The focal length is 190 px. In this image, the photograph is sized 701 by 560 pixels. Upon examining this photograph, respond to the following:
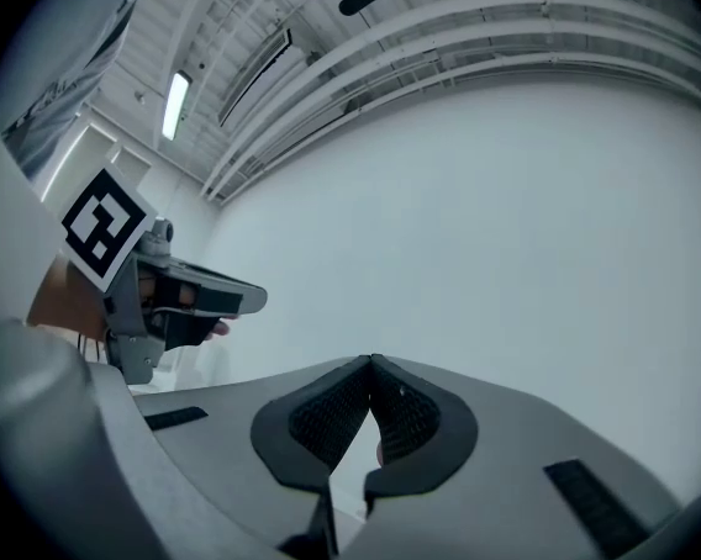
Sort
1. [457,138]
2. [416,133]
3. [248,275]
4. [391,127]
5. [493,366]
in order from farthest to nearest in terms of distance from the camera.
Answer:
[248,275] > [391,127] > [416,133] > [457,138] > [493,366]

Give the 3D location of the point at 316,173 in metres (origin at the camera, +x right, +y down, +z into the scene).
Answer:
(-0.239, -0.714, 1.139)

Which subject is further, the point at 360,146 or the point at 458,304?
the point at 360,146

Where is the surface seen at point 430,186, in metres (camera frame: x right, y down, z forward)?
(0.288, -0.341, 0.595)

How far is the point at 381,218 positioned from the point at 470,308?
1.469 ft

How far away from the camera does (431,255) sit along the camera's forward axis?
0.515m

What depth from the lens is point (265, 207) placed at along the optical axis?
143.5 cm

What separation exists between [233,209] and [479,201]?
103.47 inches

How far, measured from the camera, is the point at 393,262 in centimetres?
58.8

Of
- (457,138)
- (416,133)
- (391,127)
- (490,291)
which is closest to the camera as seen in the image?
(490,291)

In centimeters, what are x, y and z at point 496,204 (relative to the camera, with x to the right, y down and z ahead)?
(43.3, -22.3, 43.2)

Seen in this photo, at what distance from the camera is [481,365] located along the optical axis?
35.1cm

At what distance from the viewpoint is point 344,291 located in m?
0.667

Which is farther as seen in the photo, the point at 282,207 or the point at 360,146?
the point at 282,207

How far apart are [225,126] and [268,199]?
1.029m

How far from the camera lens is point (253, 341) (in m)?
0.923

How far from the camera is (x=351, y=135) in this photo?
109.9cm

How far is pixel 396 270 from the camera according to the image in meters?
0.569

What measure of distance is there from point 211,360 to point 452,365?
1.566 m

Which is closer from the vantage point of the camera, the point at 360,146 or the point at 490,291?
the point at 490,291

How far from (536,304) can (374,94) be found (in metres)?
1.664

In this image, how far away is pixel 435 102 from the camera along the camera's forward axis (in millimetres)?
743

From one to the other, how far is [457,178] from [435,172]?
10.0 cm
